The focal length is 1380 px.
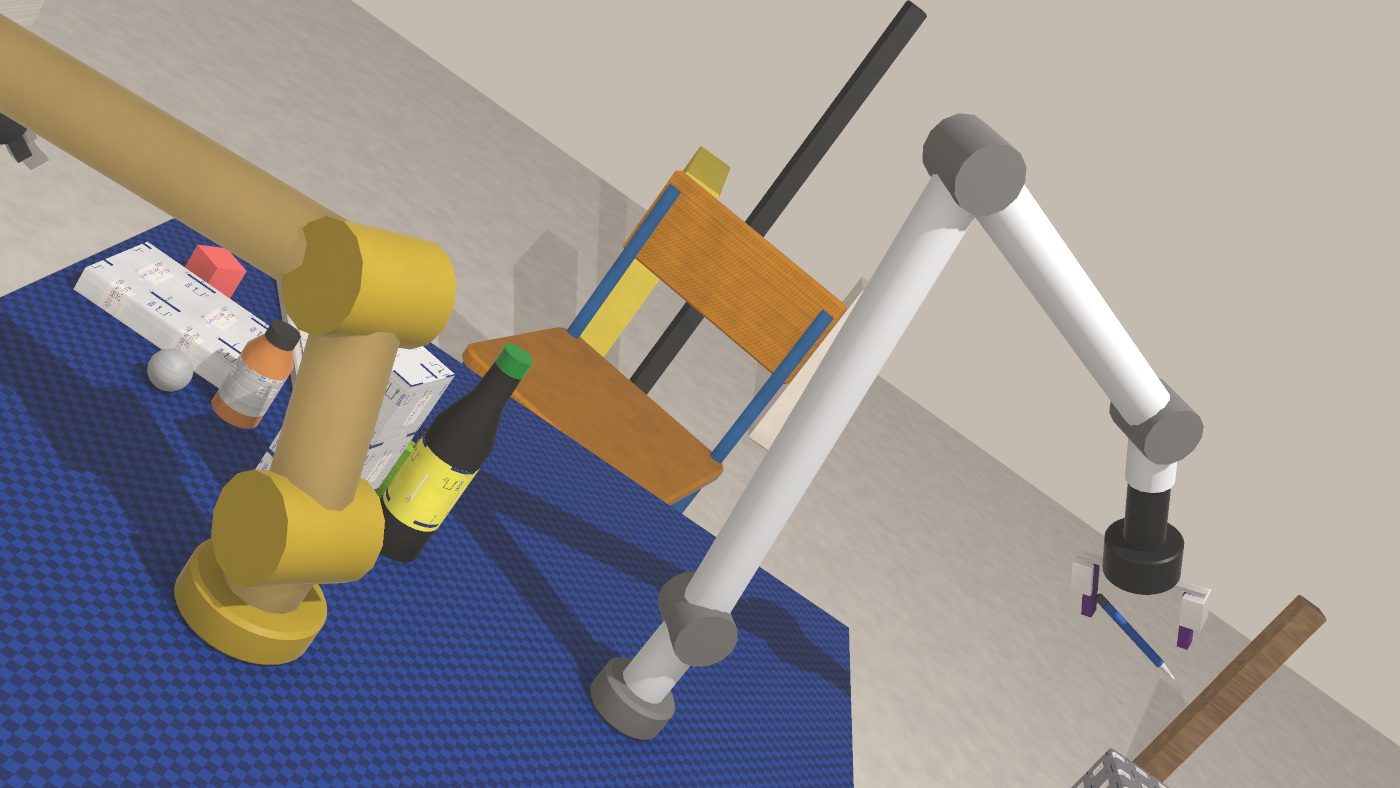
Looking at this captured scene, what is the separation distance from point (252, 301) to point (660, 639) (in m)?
0.620

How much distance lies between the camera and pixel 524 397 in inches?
92.64

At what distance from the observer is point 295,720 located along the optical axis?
1041 mm

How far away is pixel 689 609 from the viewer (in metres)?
1.255

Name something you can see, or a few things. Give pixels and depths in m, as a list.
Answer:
- pen [1132, 633]: 1.453 m
- bottle [257, 376]: 1.292 m

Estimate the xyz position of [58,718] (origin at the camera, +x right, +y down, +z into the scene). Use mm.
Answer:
(-421, 213, 907)

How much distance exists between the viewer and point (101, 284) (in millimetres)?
1328

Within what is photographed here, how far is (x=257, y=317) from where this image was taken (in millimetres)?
1511

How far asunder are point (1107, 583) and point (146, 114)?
503.3cm

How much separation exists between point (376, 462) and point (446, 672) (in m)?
0.193

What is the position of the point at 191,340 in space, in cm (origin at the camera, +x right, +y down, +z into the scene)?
(-49.1, -5.2, 133.7)

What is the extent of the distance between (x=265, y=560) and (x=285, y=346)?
327mm

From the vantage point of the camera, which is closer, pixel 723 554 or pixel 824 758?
pixel 723 554

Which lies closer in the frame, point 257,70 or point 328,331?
point 328,331

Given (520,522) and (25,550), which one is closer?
(25,550)

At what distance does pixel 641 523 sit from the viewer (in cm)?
168.3

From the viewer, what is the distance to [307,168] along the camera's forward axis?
12.795 feet

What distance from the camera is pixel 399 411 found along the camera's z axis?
3.797 ft
